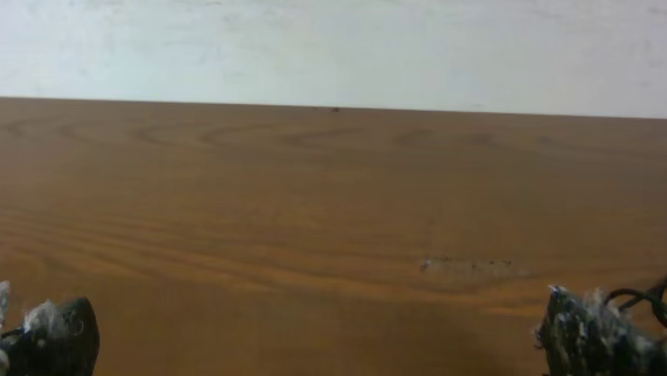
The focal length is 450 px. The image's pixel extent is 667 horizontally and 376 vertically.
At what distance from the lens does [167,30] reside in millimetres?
591

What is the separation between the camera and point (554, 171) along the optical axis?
18.55 inches

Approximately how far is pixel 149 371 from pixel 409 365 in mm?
162

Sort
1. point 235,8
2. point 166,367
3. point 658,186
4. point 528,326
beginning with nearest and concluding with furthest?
point 166,367 < point 528,326 < point 658,186 < point 235,8

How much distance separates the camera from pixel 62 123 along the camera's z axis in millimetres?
586

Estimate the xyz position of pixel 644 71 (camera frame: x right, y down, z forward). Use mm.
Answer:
(379, -142, 555)

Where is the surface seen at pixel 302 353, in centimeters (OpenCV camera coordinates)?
(-2.0, 10.6, 28.6)

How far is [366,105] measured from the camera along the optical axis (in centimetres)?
61.5

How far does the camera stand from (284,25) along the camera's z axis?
0.570 m

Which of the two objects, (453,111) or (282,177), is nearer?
(282,177)

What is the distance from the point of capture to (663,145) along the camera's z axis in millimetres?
515

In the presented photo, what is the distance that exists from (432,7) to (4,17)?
599 mm

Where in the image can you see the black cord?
[658, 294]

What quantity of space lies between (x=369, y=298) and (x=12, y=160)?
1.498 feet

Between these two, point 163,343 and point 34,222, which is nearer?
point 163,343

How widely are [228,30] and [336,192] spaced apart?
294 millimetres

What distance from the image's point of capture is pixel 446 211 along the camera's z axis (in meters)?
0.414

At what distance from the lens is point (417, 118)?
583mm
